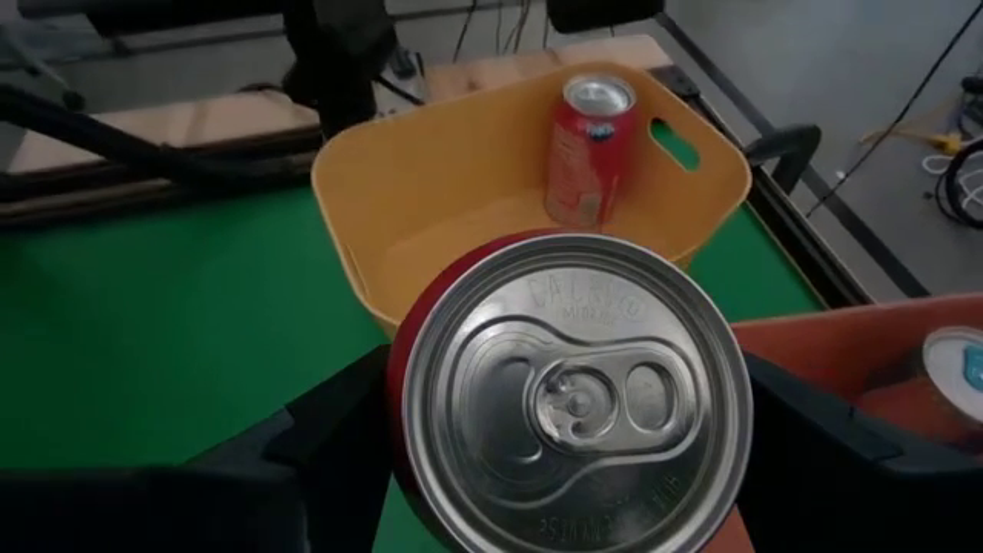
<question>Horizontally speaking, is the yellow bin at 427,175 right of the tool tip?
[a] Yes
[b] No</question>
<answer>[b]</answer>
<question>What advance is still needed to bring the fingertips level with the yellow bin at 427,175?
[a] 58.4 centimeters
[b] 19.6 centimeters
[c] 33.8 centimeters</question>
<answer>[c]</answer>
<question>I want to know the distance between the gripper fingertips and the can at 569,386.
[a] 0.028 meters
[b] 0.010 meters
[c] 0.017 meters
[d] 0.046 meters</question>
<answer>[a]</answer>
